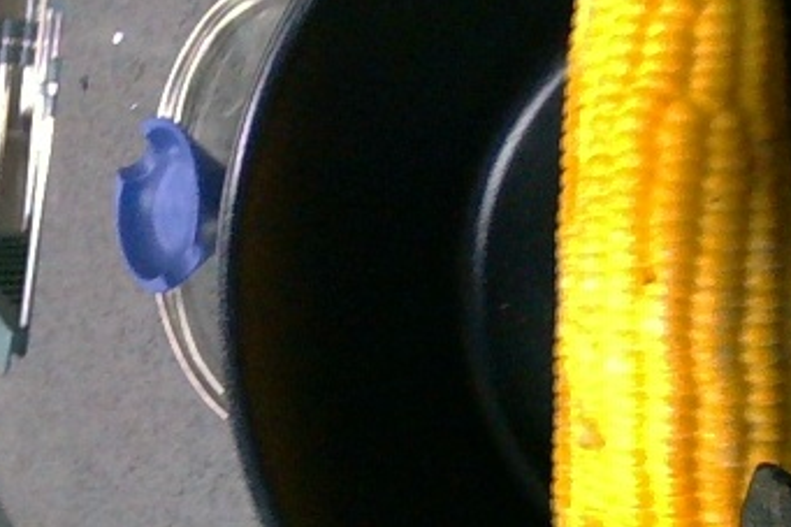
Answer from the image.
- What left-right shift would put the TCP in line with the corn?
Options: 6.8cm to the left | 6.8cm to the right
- 6.8cm to the right
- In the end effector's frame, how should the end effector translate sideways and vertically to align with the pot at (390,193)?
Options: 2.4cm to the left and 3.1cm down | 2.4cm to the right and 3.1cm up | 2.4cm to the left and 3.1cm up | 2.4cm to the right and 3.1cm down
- 2.4cm to the right and 3.1cm down
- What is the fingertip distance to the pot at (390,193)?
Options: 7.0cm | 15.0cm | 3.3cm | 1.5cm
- 15.0cm
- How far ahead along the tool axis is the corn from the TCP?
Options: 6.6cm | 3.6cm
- 6.6cm
